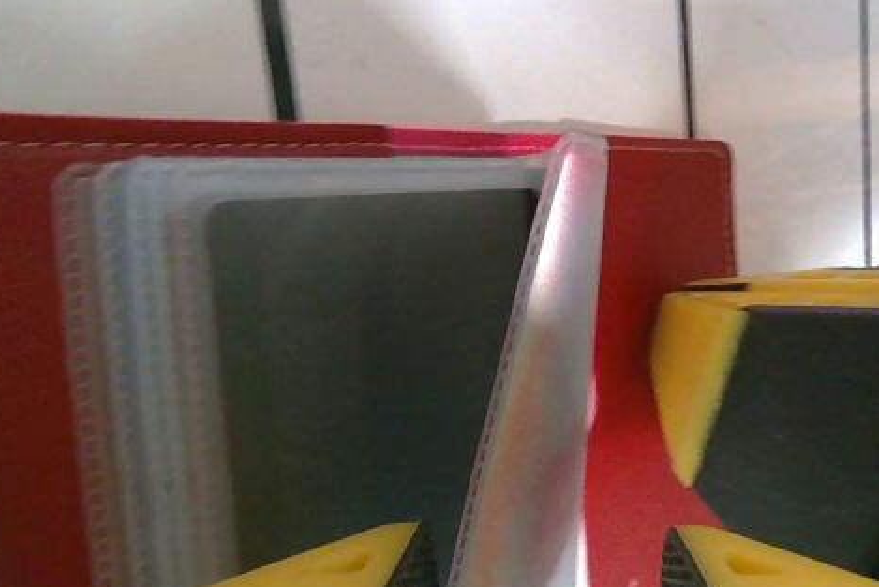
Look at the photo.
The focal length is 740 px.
With the gripper as reference, the red cover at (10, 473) sits to the left.
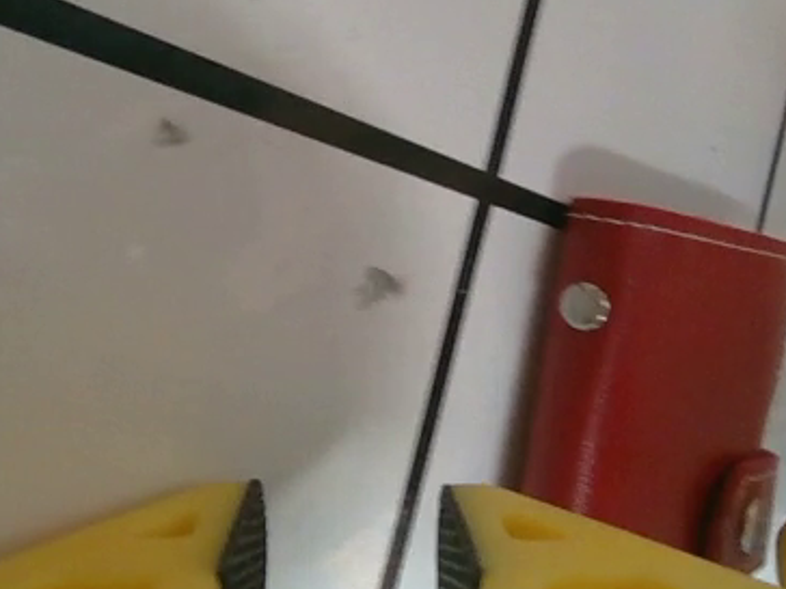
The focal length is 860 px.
With the gripper as reference, the red cover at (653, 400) sits to the right.
